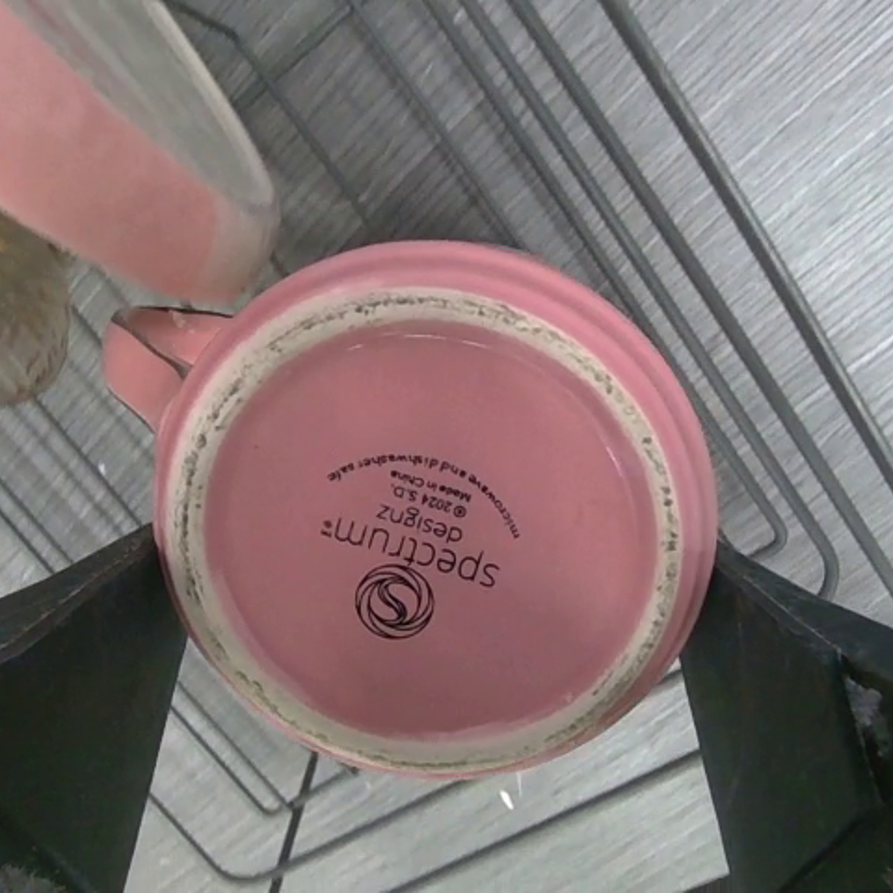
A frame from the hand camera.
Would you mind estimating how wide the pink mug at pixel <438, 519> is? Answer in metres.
0.083 m

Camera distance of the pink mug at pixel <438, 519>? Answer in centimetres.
12.0 cm

